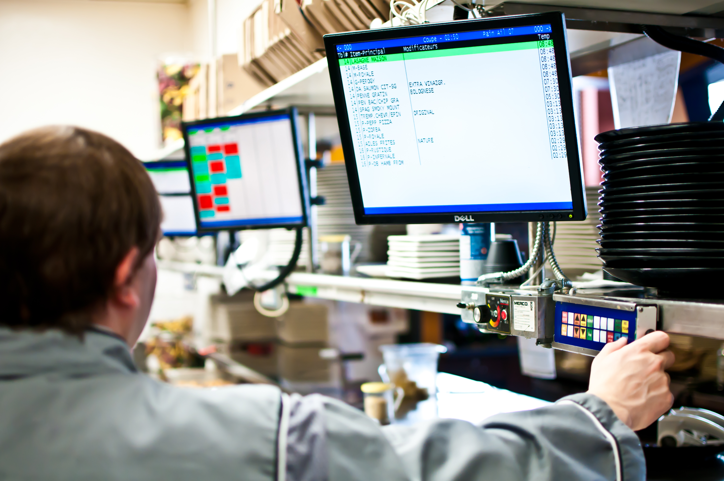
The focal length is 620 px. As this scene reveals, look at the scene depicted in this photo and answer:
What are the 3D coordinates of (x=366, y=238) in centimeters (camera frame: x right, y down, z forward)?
(2, -1, 248)

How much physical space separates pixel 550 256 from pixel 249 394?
0.69 meters

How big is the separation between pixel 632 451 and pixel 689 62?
1456 millimetres

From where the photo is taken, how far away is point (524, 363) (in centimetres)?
186

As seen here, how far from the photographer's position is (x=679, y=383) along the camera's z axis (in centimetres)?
198

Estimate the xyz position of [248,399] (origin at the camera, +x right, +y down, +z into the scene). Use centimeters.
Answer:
(-14, 20, 77)

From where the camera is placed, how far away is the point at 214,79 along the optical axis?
317 centimetres

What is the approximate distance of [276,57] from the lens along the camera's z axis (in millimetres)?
2316

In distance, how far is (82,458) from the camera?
2.22ft

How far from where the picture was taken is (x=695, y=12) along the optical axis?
119cm

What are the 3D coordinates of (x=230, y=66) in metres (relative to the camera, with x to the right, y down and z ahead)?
(-0.64, -0.85, 3.03)

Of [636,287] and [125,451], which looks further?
[636,287]

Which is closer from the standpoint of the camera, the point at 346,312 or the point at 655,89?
the point at 655,89

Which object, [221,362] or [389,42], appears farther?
[221,362]

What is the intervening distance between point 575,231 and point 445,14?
0.59 metres

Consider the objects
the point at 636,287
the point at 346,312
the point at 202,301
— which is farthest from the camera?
the point at 202,301

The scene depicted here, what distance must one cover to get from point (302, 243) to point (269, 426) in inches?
59.7

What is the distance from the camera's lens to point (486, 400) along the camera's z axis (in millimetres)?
2041

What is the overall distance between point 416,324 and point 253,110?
6.87 feet

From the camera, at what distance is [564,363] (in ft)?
7.30

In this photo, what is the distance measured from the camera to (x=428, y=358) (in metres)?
2.27

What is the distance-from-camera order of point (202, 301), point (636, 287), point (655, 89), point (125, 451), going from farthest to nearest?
1. point (202, 301)
2. point (655, 89)
3. point (636, 287)
4. point (125, 451)

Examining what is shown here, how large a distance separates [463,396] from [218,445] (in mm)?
1583
